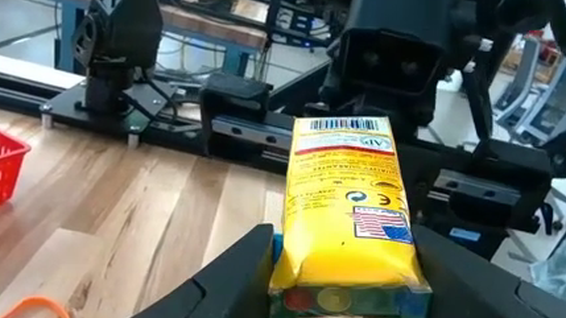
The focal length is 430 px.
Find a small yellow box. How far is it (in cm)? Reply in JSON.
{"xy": [348, 218], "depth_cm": 10.0}
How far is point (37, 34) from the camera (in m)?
3.197
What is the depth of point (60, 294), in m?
0.317
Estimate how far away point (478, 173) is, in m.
0.228
